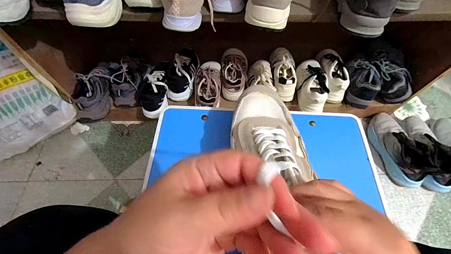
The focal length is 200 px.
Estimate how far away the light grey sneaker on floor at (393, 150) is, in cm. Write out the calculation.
Endpoints: (376, 114), (415, 187)
True span ≈ 30.3 cm
Apparent span = √((415 - 376)² + (187 - 114)²) = 83 px
Distance = focal length × true span / apparent span = 200 × 30.3 / 83 = 73.0 cm
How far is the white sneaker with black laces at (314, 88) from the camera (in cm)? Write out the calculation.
Endpoints: (312, 59), (313, 112)
True span ≈ 19.5 cm
Apparent span = √((313 - 312)² + (112 - 59)²) = 53 px
Distance = focal length × true span / apparent span = 200 × 19.5 / 53 = 73.6 cm
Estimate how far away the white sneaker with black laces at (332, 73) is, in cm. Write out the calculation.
Endpoints: (326, 48), (340, 103)
True span ≈ 21.8 cm
Apparent span = √((340 - 326)² + (103 - 48)²) = 57 px
Distance = focal length × true span / apparent span = 200 × 21.8 / 57 = 76.5 cm
